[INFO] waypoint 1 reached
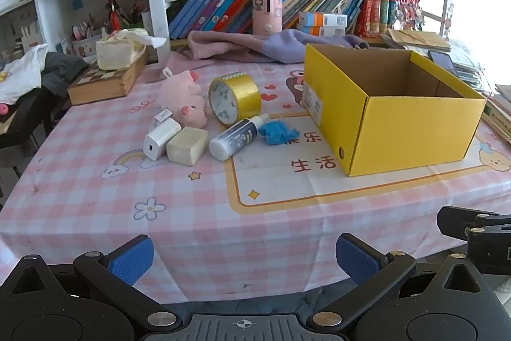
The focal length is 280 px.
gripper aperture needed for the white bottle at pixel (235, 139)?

1.4 in

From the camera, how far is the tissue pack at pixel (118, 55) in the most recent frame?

22.3 in

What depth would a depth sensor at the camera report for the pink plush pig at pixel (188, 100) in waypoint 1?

17.0 in

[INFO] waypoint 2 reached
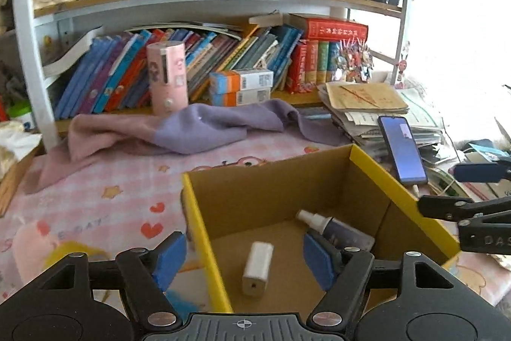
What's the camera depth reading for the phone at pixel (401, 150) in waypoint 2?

20.2 in

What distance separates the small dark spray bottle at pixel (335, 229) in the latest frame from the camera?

14.4 in

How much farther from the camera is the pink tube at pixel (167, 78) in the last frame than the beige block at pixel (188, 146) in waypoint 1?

7.2 in

